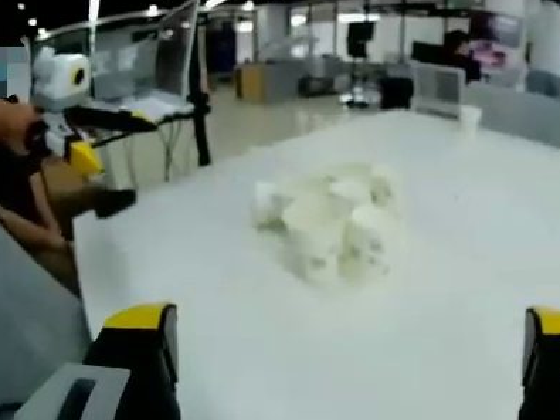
<question>I wonder if the spot at (176, 77) is further away from the camera than the spot at (112, 33). (Y/N)</question>
<answer>N.</answer>
<question>Can you tell me whether the spot at (332, 400) or the spot at (505, 20) is closer to the camera? Reply in plain English.</question>
<answer>The spot at (332, 400) is closest.</answer>
<question>The spot at (214, 29) — depth? Reply in plain English.</question>
<answer>16.3 ft.</answer>
